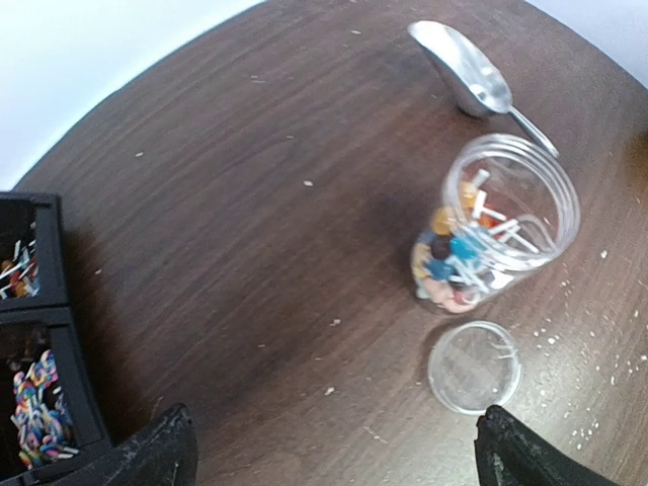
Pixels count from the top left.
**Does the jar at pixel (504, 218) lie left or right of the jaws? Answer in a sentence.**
Relative to my fingers, the jar at pixel (504, 218) is on my right.

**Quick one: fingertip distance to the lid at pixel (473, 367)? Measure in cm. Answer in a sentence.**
The lid at pixel (473, 367) is located 16.0 centimetres from the end effector's fingertips.

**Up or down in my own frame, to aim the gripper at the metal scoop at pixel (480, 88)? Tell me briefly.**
Shift up.

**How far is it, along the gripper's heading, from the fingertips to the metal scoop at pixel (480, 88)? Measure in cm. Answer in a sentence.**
Measured along the approach axis, the fingertips are short of the metal scoop at pixel (480, 88) by 24.6 centimetres.

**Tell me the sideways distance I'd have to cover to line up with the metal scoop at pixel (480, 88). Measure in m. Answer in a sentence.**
The left/right gap between the gripper fingers and the metal scoop at pixel (480, 88) measures 0.132 metres to the right.

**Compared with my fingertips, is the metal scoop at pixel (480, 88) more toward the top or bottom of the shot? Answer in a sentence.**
The metal scoop at pixel (480, 88) is nearer the top of the shot than the fingertips.

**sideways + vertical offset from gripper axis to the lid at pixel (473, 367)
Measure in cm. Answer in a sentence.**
Move the gripper 9.7 centimetres to the right and 7.6 centimetres down.

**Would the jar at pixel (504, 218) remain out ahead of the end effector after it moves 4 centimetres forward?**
Yes

